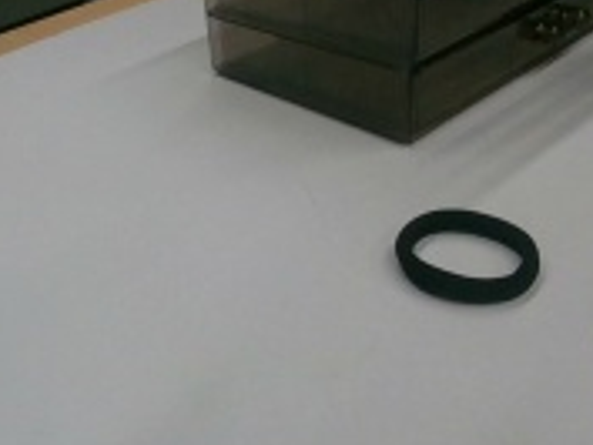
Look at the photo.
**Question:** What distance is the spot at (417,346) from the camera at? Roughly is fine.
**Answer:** 9 inches, roughly.

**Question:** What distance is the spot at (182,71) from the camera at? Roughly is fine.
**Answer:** 16 inches, roughly.

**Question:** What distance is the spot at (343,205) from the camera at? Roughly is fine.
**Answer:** 12 inches, roughly.

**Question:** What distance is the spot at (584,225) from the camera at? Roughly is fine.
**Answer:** 11 inches, roughly.

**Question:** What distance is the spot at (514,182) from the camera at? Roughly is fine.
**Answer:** 12 inches, roughly.

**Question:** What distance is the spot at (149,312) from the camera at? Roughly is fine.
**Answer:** 10 inches, roughly.

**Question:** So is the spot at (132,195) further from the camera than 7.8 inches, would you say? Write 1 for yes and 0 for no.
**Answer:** 1

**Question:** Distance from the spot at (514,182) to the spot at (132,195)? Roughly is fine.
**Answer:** approx 6 inches

